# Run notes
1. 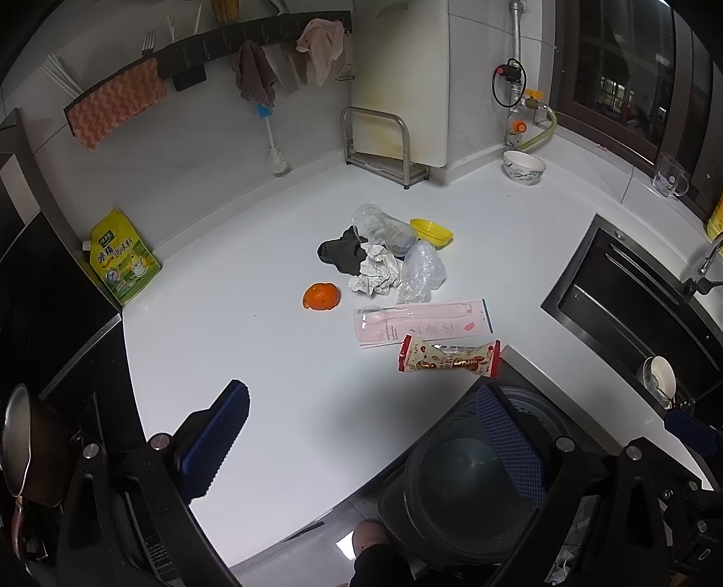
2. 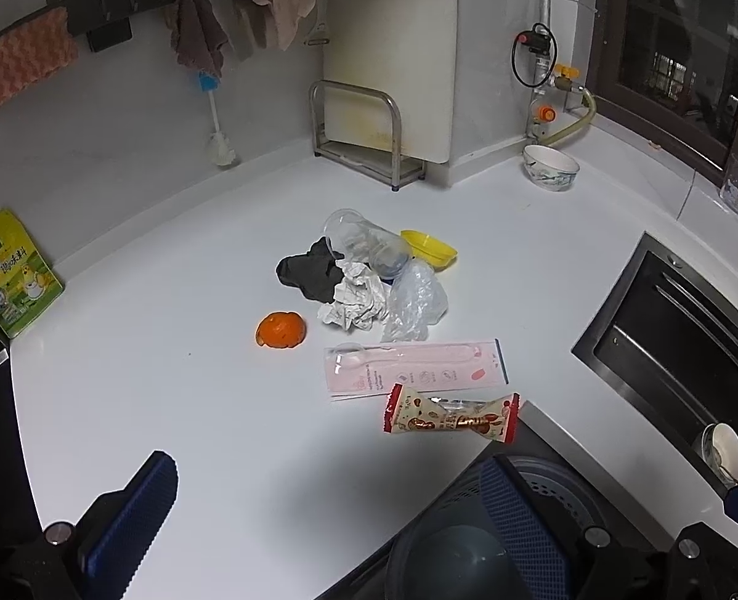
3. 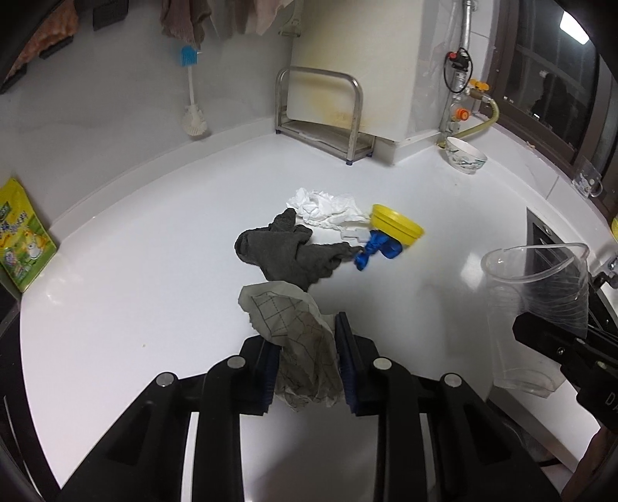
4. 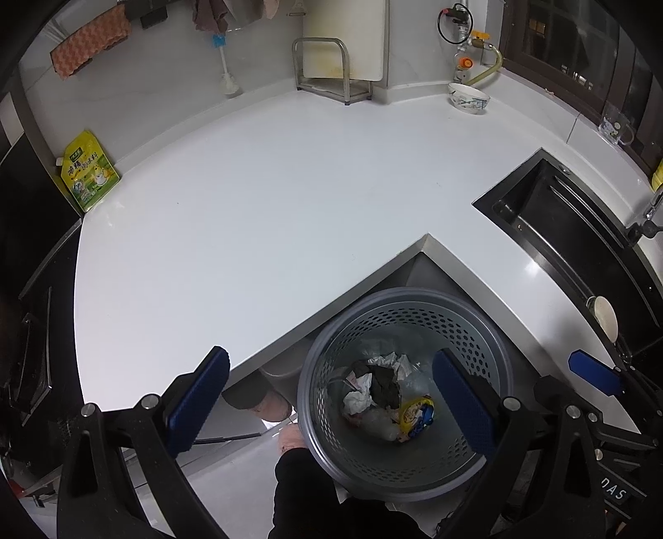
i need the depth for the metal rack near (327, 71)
45.3 centimetres
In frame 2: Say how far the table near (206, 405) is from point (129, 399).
9.6 centimetres
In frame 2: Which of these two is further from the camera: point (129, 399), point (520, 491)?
Point (129, 399)
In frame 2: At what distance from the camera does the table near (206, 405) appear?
33.7 centimetres
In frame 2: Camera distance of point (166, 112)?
47.7 centimetres
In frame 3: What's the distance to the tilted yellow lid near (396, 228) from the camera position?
25.0 centimetres
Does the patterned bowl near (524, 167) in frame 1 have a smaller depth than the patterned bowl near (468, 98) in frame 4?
No
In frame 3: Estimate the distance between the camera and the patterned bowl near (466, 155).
41.5 centimetres
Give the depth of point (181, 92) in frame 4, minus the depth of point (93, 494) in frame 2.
14.5 centimetres
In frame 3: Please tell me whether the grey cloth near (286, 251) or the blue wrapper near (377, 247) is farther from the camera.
The blue wrapper
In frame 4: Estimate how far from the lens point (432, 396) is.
43.9 centimetres
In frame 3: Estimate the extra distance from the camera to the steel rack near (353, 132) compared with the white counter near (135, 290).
14.3 centimetres
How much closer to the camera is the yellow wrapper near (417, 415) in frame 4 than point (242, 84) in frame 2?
13.1 centimetres
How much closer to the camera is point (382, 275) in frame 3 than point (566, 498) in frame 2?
10.5 centimetres
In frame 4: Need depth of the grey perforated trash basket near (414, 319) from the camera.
36.2 centimetres
